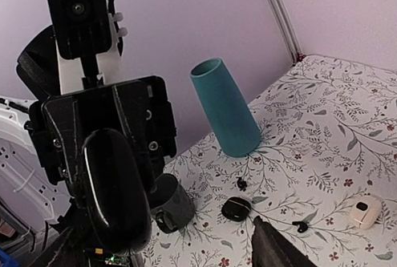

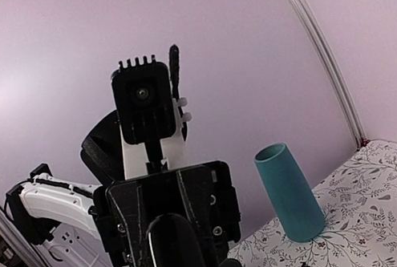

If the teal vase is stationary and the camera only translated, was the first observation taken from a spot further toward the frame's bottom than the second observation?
yes
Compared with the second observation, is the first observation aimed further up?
no
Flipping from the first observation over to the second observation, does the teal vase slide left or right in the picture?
right
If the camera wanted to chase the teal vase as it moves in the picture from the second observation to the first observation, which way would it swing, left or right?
left
